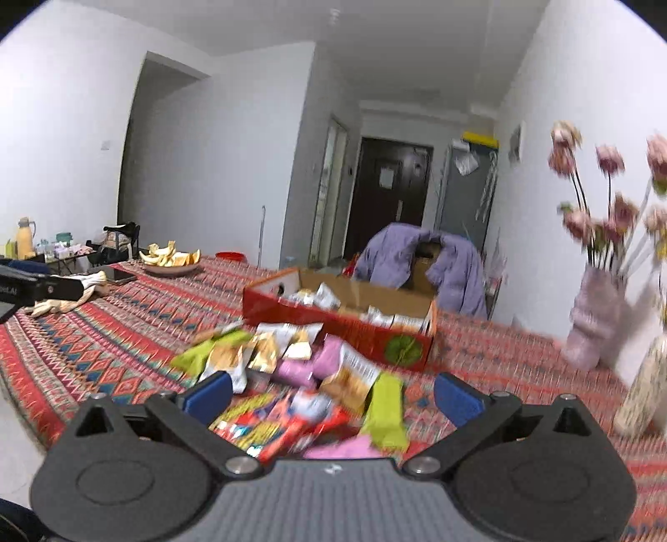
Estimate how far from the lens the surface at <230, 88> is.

274 cm

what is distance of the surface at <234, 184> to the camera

303 cm

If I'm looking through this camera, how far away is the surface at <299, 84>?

254 cm

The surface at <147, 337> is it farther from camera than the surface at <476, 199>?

no

